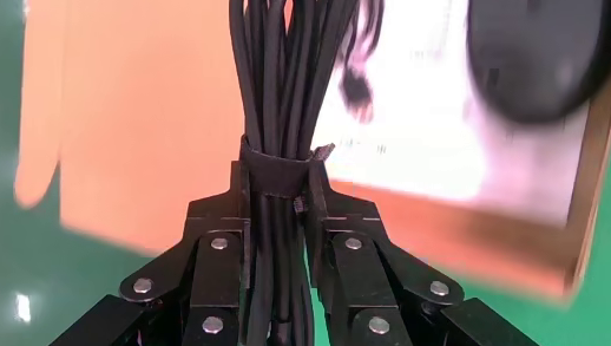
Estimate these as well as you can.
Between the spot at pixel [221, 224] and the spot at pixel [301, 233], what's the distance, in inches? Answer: Roughly 1.5 in.
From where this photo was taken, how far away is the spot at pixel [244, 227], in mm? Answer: Roughly 127 mm.
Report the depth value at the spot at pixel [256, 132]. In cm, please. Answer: Roughly 15.3 cm.
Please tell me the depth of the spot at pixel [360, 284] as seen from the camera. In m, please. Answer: Roughly 0.107 m.
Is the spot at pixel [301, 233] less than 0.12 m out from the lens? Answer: No.
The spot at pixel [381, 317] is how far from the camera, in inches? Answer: Roughly 3.8 in.
